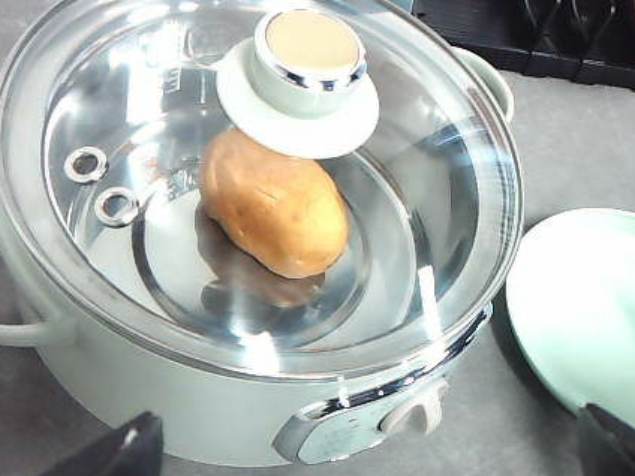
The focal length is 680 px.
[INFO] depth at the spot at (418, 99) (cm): 39
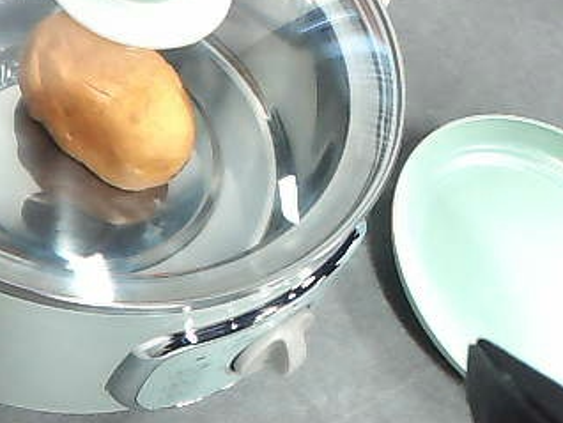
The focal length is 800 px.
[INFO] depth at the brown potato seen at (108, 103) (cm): 34
